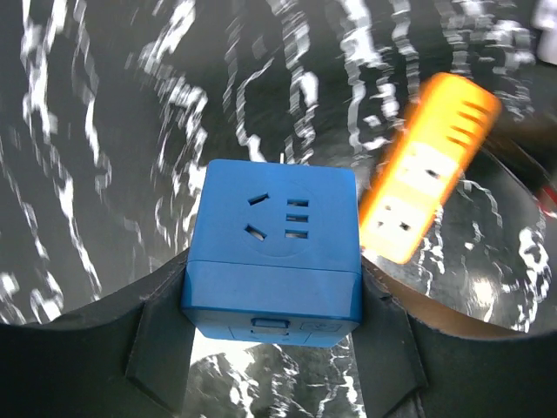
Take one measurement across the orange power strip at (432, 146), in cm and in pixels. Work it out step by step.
Real span: about 15.4 cm
Edges: (370, 248), (472, 82)
Span in pixels = sqrt((472 - 370)^2 + (248 - 82)^2) = 195 px
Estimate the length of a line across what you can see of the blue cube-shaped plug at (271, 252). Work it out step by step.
Real span: about 5.7 cm
Edges: (190, 247), (359, 259)
Span in pixels = sqrt((359 - 190)^2 + (259 - 247)^2) = 169 px
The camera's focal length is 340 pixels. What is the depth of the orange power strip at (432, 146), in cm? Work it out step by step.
Distance = focal length * real span / span in pixels = 340 * 15.4 / 195 = 26.9 cm
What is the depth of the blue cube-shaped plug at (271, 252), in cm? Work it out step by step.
Distance = focal length * real span / span in pixels = 340 * 5.7 / 169 = 11.5 cm
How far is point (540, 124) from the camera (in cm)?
24.0
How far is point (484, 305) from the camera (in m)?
0.327
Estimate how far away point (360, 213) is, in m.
0.294
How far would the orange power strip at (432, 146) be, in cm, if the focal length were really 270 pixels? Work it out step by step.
Distance = focal length * real span / span in pixels = 270 * 15.4 / 195 = 21.3 cm
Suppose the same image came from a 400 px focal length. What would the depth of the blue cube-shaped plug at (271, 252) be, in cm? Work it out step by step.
Distance = focal length * real span / span in pixels = 400 * 5.7 / 169 = 13.5 cm
